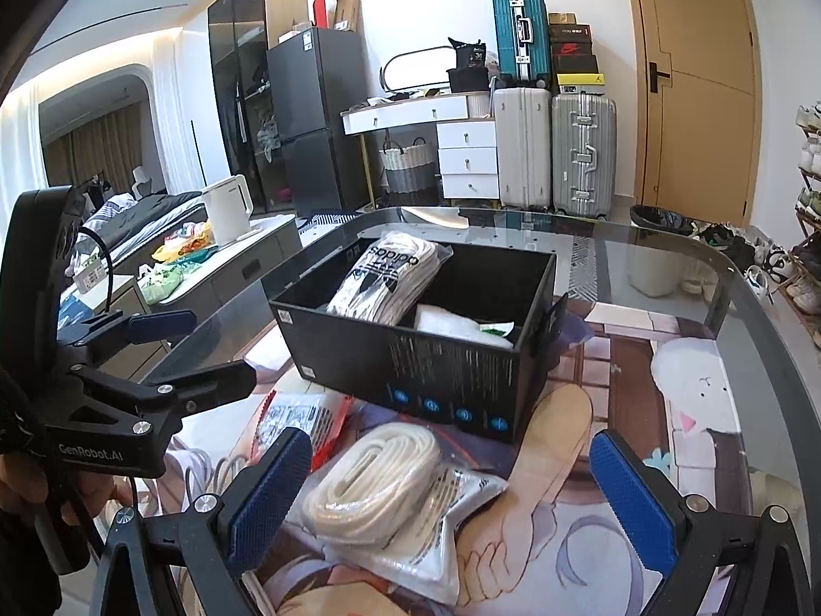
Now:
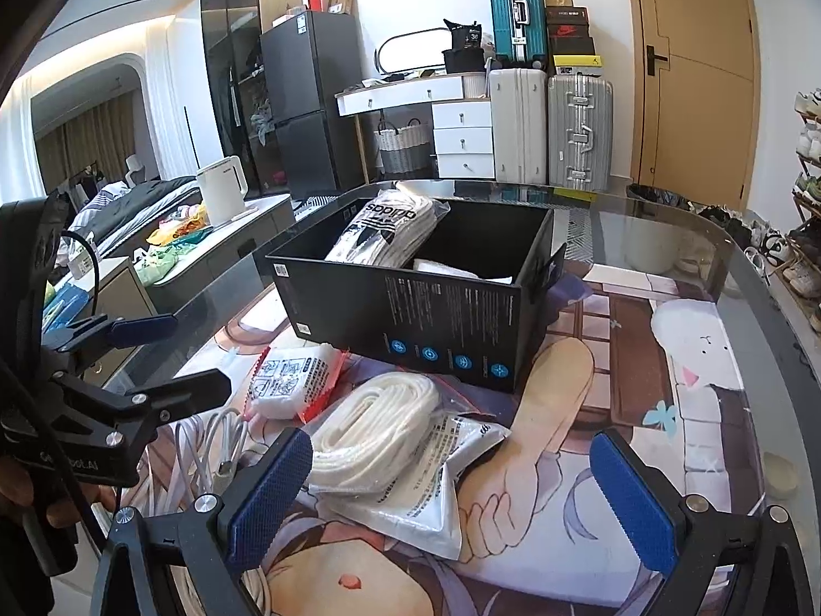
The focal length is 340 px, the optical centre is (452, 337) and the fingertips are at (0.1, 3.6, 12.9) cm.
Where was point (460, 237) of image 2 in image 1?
[463, 279]
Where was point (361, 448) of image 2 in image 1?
[365, 504]
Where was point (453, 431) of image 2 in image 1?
[453, 484]
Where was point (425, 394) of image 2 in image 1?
[427, 450]
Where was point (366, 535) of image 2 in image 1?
[370, 579]
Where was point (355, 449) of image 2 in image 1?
[359, 504]
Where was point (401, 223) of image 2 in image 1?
[404, 269]
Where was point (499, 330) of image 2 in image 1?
[498, 389]
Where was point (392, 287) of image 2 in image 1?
[394, 344]
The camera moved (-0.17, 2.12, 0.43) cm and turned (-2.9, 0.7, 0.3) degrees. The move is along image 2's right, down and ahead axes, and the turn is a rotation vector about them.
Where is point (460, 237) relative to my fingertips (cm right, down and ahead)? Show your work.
In image 1: (463, 279)
Lens distortion: too large to triangulate
Depth: about 27.2 cm
Right of the camera: about 0.7 cm
Down from the camera: about -8.3 cm
From the fingertips = (right, down, depth) - fingertips = (0.7, -8.3, 27.2) - (0.1, 3.6, 12.9) = (0.6, -11.9, 14.3) cm
Between the fingers? no
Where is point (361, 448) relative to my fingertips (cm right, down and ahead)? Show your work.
In image 1: (365, 504)
Lens distortion: too large to triangulate
Depth: about 14.0 cm
Right of the camera: about -4.0 cm
Down from the camera: about 4.9 cm
From the fingertips = (right, down, depth) - fingertips = (-4.0, 4.9, 14.0) - (0.1, 3.6, 12.9) = (-4.1, 1.3, 1.1) cm
Between the fingers? maybe
